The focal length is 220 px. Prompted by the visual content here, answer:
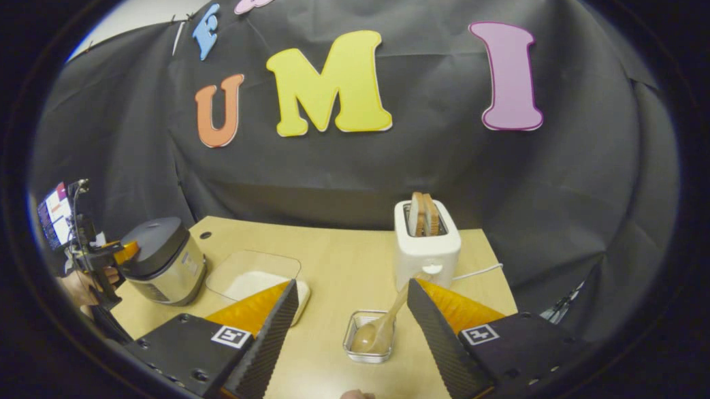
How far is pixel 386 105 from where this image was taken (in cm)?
50.2

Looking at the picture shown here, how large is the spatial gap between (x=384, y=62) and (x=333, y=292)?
2.119 feet

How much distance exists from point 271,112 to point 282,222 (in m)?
0.446

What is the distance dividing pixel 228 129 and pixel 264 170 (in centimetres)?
24.1

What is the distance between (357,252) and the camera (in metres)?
0.651

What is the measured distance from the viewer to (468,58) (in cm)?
37.7

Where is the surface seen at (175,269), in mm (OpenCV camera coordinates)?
(-432, 190, 383)

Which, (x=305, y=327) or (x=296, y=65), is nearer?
(x=305, y=327)

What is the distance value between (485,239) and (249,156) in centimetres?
85.0

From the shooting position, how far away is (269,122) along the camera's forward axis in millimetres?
628

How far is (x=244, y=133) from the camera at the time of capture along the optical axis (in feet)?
2.198

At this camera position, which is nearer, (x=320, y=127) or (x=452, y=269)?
(x=452, y=269)

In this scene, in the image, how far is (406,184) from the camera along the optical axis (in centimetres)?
58.6

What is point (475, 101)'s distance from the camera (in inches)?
16.95

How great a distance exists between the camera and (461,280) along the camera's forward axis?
49.1 centimetres

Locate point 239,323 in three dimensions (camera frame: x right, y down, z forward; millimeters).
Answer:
(-51, 62, 75)

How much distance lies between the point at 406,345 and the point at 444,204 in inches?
16.70

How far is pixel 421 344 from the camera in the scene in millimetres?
335

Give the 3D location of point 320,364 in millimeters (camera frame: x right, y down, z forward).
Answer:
(-60, 349, 304)

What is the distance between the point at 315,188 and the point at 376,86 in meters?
0.375
